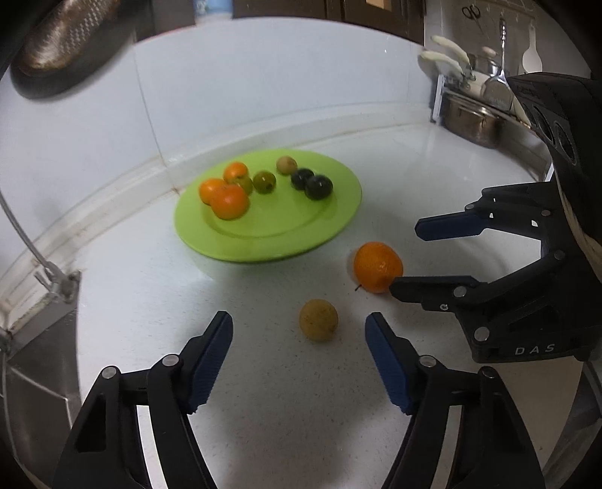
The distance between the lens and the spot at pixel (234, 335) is 161 mm.
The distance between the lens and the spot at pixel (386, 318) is 163 mm.
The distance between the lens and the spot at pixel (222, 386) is 135 mm.
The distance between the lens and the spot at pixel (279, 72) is 284 mm.
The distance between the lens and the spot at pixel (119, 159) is 237 mm.
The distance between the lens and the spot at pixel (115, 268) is 215 mm.
